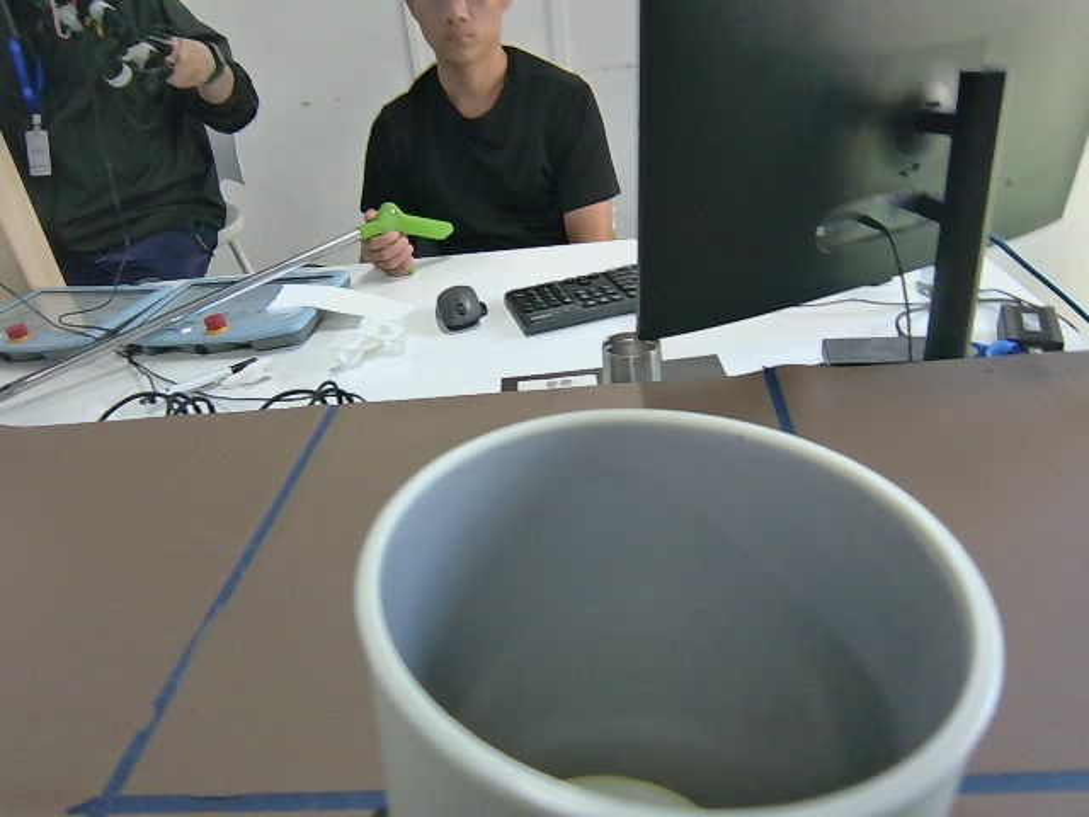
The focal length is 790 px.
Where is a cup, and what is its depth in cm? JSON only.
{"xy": [630, 358], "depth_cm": 73.6}
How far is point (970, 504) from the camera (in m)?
0.52
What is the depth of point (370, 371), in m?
1.02
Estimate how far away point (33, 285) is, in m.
1.37
